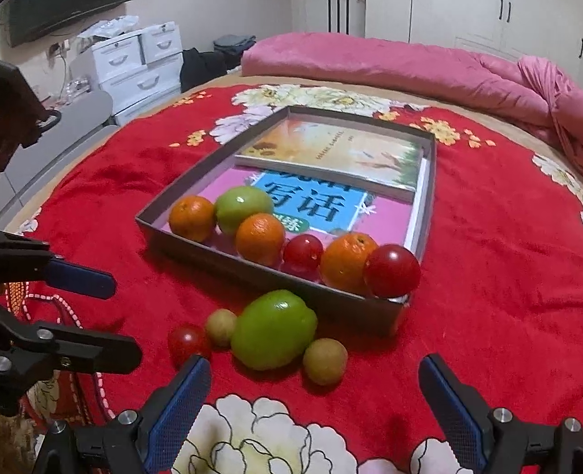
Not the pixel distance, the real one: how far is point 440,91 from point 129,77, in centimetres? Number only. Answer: 136.6
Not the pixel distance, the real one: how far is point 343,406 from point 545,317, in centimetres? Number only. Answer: 18.3
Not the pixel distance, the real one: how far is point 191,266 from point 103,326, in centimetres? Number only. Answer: 9.0
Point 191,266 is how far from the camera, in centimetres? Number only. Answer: 21.4
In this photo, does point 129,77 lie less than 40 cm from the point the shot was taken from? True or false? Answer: False.
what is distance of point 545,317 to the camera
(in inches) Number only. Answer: 5.9
